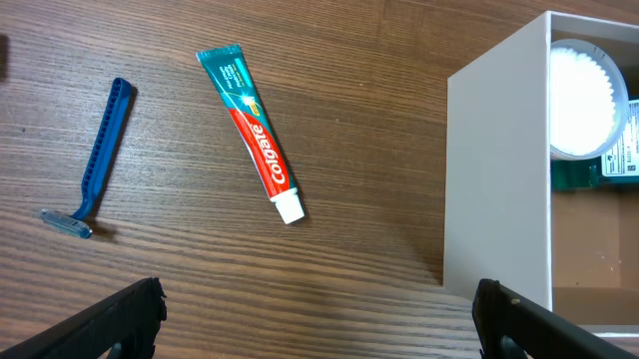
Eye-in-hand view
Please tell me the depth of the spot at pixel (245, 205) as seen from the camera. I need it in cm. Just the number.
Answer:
25.0
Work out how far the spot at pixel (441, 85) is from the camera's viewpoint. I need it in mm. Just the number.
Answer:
287
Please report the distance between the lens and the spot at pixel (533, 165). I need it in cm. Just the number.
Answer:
18.8
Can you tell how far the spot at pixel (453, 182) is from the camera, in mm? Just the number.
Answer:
268
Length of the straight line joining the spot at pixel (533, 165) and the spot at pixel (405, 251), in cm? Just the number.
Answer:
11.9
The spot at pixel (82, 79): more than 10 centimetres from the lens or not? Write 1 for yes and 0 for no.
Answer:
1
